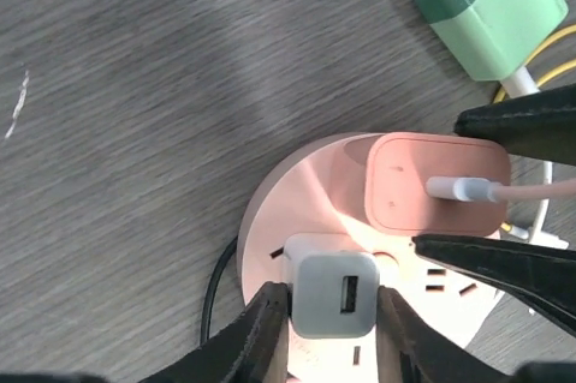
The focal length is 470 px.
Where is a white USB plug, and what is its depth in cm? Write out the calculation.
Position in the image: (333, 295)
Edges: (290, 286), (378, 286)
Span in pixels = 378 - 290 = 88 px
Physical span ≈ 2.6 cm
Depth = focal length × physical span / span in pixels = 470 × 2.6 / 88 = 13.9 cm
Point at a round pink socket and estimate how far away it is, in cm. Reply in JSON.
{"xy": [306, 193], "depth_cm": 16.1}
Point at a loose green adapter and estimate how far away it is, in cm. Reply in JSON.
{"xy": [492, 7], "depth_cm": 16.8}
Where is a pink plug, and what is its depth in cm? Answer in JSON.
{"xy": [408, 187], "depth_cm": 12.4}
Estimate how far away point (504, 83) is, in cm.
18.9
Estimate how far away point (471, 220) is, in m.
0.129
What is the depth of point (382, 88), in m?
0.192
